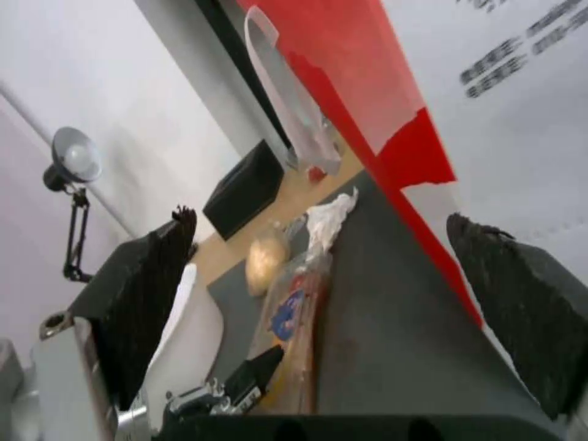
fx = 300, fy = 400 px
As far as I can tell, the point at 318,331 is 366 mm from the camera.
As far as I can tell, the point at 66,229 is 1137 mm from the camera.
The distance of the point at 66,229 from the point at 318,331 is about 1191 mm.
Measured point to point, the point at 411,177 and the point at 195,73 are 821 mm apart.
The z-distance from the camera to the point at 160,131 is 908 mm.
